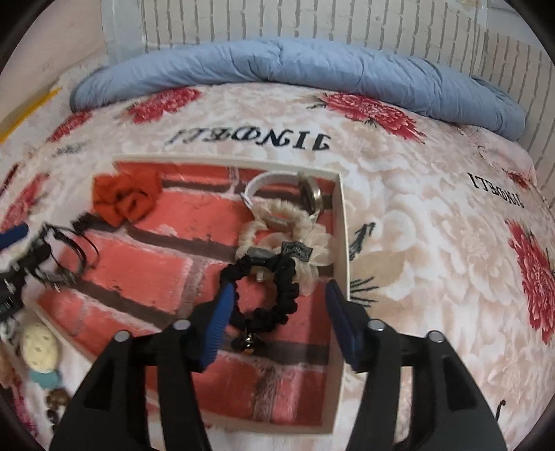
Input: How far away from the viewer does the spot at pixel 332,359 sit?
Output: ~128 mm.
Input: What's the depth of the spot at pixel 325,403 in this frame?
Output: ~111 mm.
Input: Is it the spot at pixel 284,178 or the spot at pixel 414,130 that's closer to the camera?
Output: The spot at pixel 284,178.
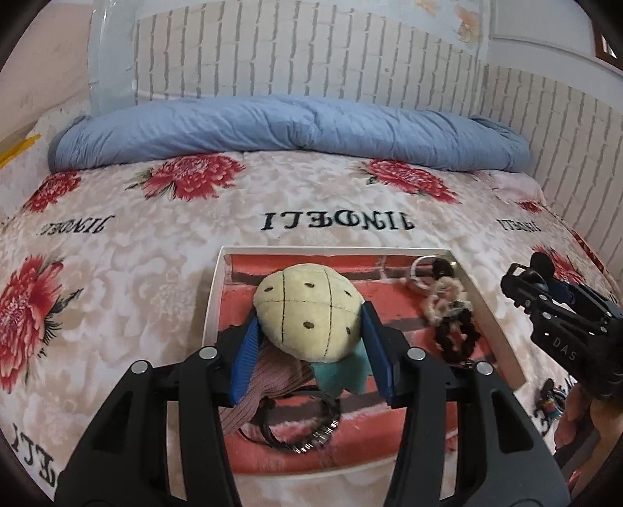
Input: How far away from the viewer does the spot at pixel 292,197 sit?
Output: ~451 mm.
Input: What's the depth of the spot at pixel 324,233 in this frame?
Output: ~374 mm.
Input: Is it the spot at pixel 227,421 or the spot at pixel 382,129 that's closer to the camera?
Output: The spot at pixel 227,421.
